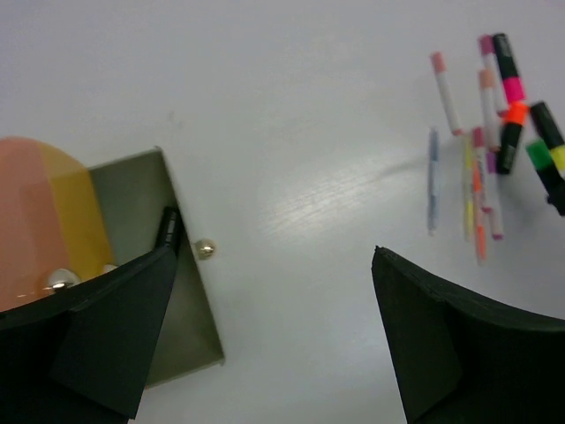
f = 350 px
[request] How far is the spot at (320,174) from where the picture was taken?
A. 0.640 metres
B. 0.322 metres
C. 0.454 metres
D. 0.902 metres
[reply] C
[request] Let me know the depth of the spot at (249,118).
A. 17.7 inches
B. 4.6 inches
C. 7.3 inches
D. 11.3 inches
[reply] A
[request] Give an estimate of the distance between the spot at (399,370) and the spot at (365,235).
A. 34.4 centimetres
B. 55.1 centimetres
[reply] A
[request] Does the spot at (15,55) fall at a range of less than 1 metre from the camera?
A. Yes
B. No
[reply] A
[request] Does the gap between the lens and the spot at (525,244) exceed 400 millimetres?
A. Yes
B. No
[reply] A
